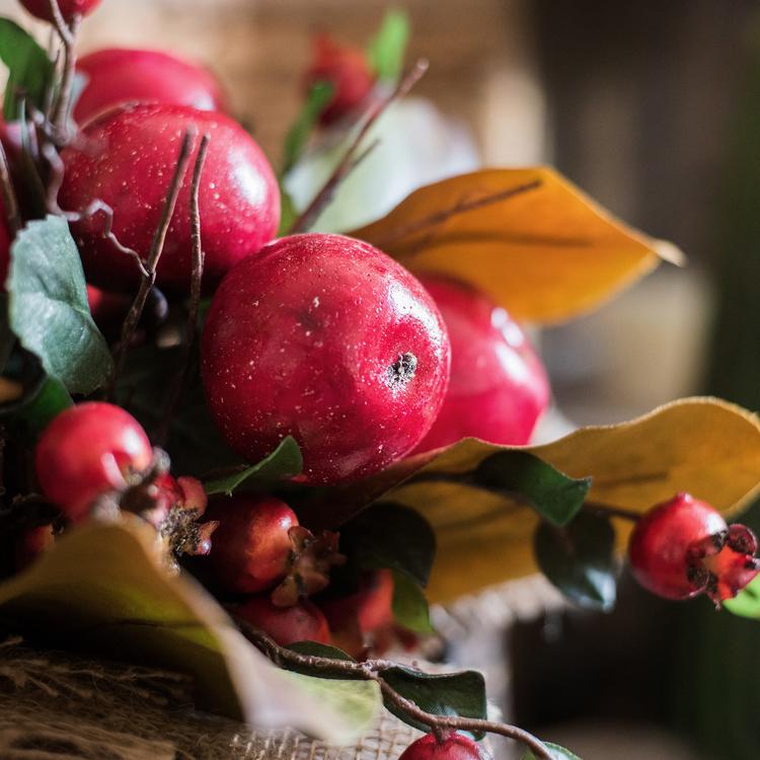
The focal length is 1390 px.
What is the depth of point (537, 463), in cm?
30.2
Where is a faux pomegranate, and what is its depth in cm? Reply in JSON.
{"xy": [323, 357], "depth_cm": 26.5}
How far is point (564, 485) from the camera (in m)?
0.299
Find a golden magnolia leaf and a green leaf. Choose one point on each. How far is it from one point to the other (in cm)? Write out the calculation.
Golden magnolia leaf: pixel (518, 240), depth ≈ 37.1 cm
Green leaf: pixel (55, 307), depth ≈ 25.9 cm
Gap across the image ≈ 10.0 cm
Depth gap = 37.1 - 25.9 = 11.2 cm
Total distance = √(gap across the image² + depth gap²) = √(10.0² + 11.2²) = 15.0 cm
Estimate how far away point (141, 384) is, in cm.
31.2
